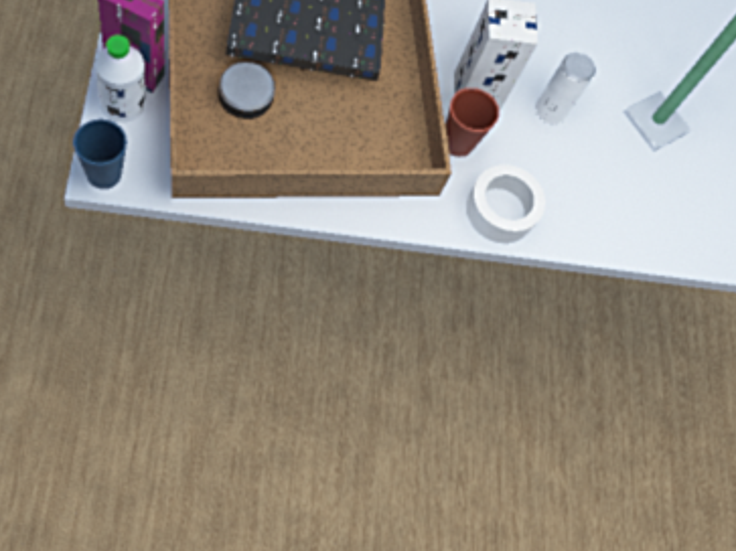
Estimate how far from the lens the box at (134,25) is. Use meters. About 1.37 meters.
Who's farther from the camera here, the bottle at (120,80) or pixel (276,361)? Pixel (276,361).
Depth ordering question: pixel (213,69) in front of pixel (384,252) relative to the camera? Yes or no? Yes.
